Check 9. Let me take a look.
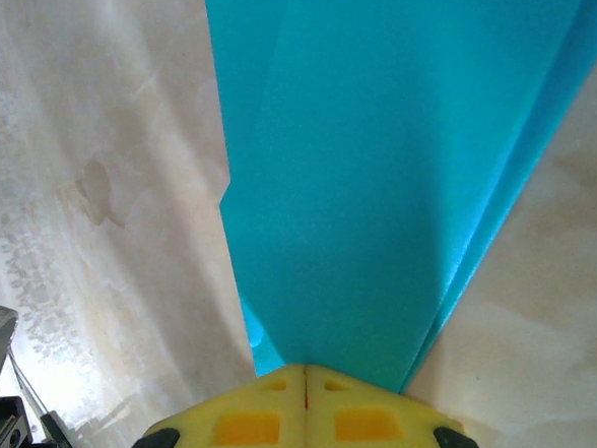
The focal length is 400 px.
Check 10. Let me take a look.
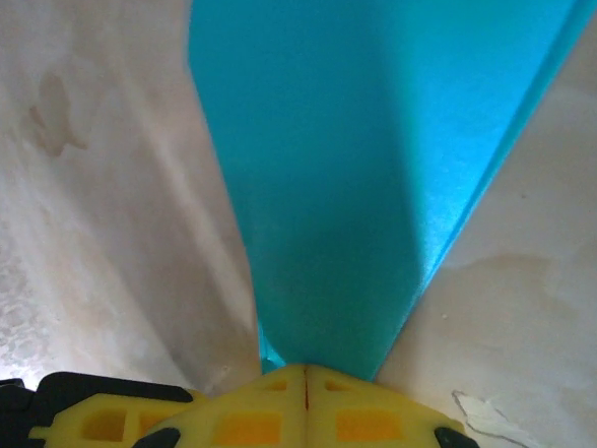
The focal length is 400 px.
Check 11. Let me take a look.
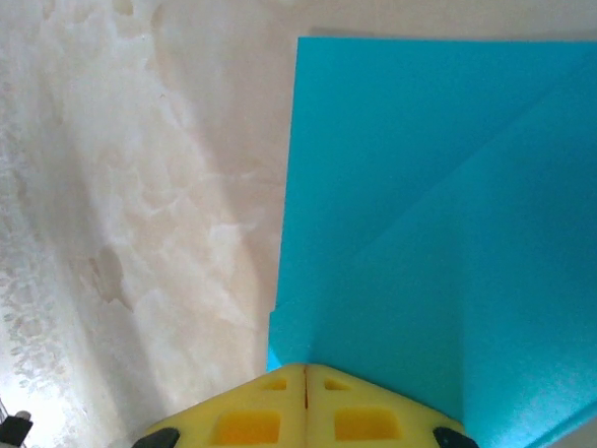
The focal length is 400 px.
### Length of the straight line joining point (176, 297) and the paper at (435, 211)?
My estimate is 0.100 m.

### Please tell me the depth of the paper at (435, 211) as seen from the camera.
Depth: 0.064 m.

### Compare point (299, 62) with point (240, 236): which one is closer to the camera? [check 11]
The nearer one is point (299, 62).

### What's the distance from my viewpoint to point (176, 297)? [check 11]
It's about 0.136 m away.

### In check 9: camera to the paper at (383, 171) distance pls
The camera is 0.067 m from the paper at (383, 171).

